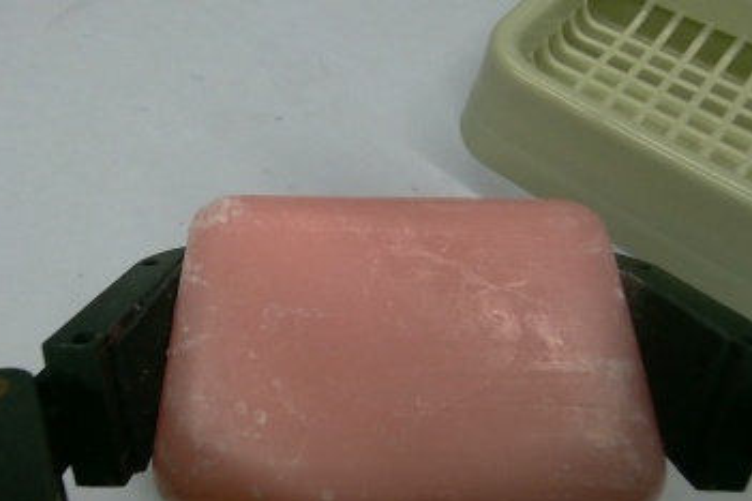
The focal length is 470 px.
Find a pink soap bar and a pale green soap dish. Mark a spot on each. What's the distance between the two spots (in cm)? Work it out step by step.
Pink soap bar: pixel (405, 373), depth ~ 6.7 cm
Pale green soap dish: pixel (665, 97), depth ~ 13.8 cm
Offset across the image ~ 10.7 cm
Depth offset = 13.8 - 6.7 = 7.1 cm
Straight-line distance = sqrt(offset across the image**2 + depth offset**2) = sqrt(10.7**2 + 7.1**2) = 12.8 cm
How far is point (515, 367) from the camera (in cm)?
6.7
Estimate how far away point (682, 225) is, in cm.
11.6
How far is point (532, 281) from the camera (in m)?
0.073
